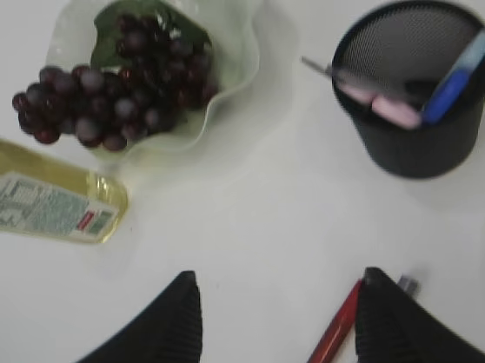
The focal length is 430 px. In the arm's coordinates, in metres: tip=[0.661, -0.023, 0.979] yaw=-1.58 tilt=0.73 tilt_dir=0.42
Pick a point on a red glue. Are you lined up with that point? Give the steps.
Red glue: at (322, 356)
Spot straight below the gripper: (369, 284)
Gap right in the image ≈ -0.032 m
Gap up in the image ≈ -0.046 m
Image right, in the arm's axes = (cos(yaw), sin(yaw)) = (cos(-1.58), sin(-1.58)) = (-0.009, -1.000)
Image up, in the arm's axes = (-sin(yaw), cos(yaw)) = (1.000, -0.009)
Move = gap right × image right + gap up × image up = -0.032 × (-0.009, -1.000) + (-0.046) × (1.000, -0.009) = (-0.046, 0.032) m
New position = tip + move = (0.661, -0.023) + (-0.046, 0.032) = (0.615, 0.009) m
Distance to move = √((-0.046)² + 0.032²) = 0.056 m
Lined up (within 0.02 m)? 0.056 ≥ 0.02, so no
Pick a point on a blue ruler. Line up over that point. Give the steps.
Blue ruler: at (456, 82)
Spot straight below the gripper: (369, 284)
Gap right in the image ≈ 0.061 m
Gap up in the image ≈ 0.097 m
Image right, in the arm's axes = (cos(yaw), sin(yaw)) = (cos(-1.58), sin(-1.58)) = (-0.009, -1.000)
Image up, in the arm's axes = (-sin(yaw), cos(yaw)) = (1.000, -0.009)
Move = gap right × image right + gap up × image up = 0.061 × (-0.009, -1.000) + 0.097 × (1.000, -0.009) = (0.096, -0.062) m
New position = tip + move = (0.661, -0.023) + (0.096, -0.062) = (0.757, -0.085) m
Distance to move = √(0.096² + (-0.062)²) = 0.114 m
Lined up already (within 0.02 m)? 0.114 ≥ 0.02, so no
